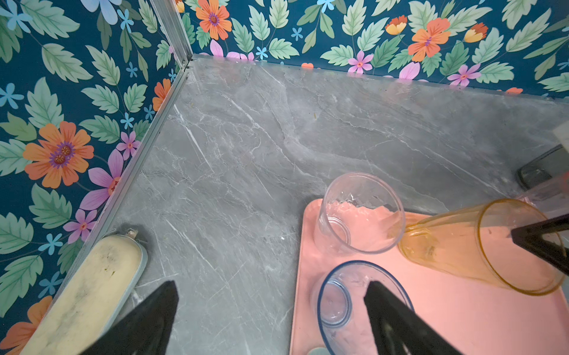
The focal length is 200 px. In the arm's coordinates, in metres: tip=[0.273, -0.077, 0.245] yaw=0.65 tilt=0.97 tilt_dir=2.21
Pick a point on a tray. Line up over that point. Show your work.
Tray: at (489, 319)
Where the gripper would land: (274, 293)
Offset right in the picture ≈ 0.306 m
Offset up in the picture ≈ -0.032 m
Picture right, in the arm's axes = (cos(yaw), sin(yaw)) = (cos(0.65), sin(0.65)) = (0.796, 0.605)
Picture up, in the arm's axes = (-sin(yaw), cos(yaw)) = (-0.605, 0.796)
Move = offset right × picture right + offset up × picture up = 0.306 × (0.796, 0.605) + (-0.032) × (-0.605, 0.796) = (0.263, 0.160) m
Target = tip + move = (0.273, -0.077) + (0.263, 0.160) = (0.536, 0.083) m
Distance to move = √(0.263² + 0.160²) = 0.308 m
Lined up before moving (within 0.02 m)? 0.308 ≥ 0.02, so no
